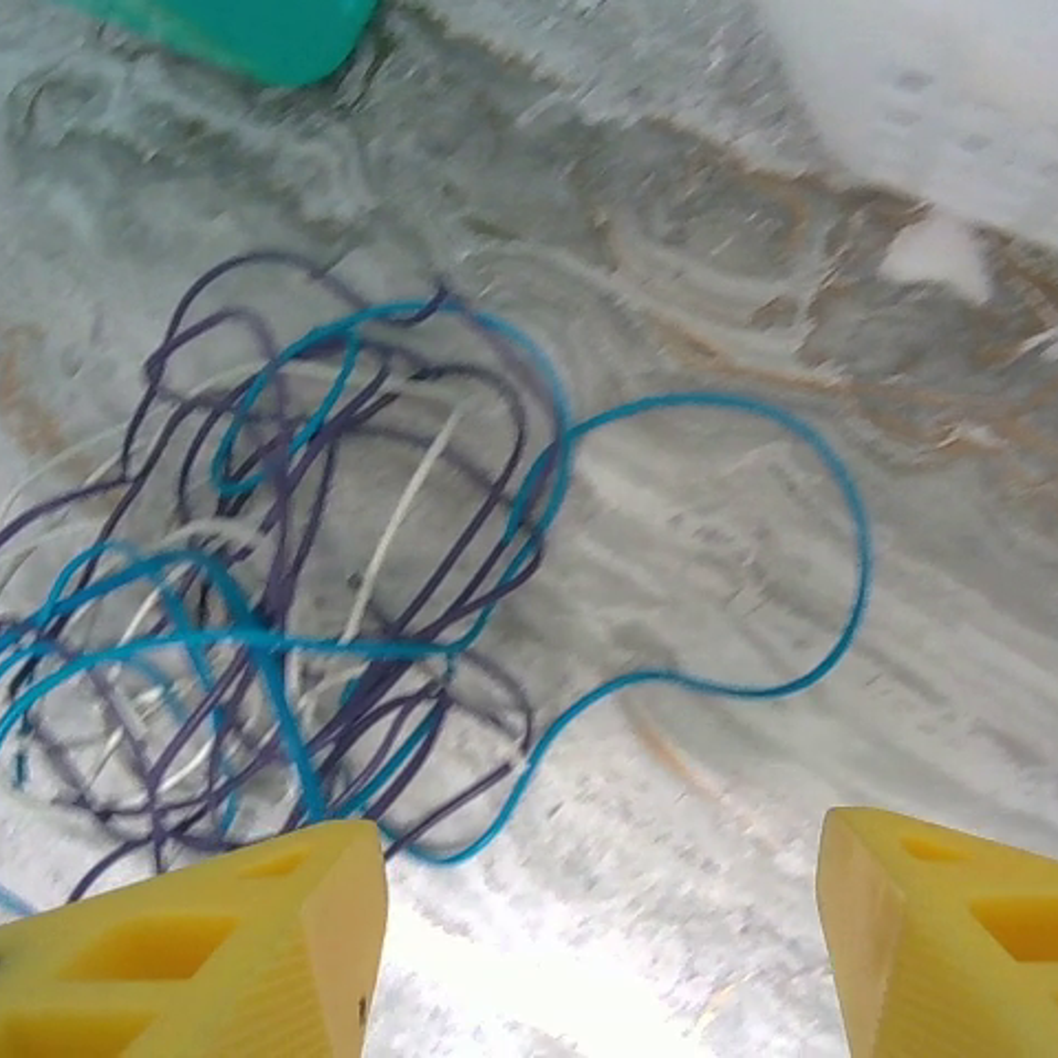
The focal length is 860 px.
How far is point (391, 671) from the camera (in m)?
0.179
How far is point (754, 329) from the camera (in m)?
0.175
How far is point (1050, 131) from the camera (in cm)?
11.0
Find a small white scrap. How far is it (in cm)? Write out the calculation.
Pixel: (933, 252)
Edge pixels: (895, 239), (987, 265)
Apparent span = √((987 − 895)² + (265 − 239)²) = 96 px
Actual span ≈ 1.8 cm
Distance from the camera = focal length × actual span ÷ apparent span = 860 × 1.8 ÷ 96 = 16.1 cm
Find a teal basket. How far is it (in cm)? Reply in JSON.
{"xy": [283, 42], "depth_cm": 17.4}
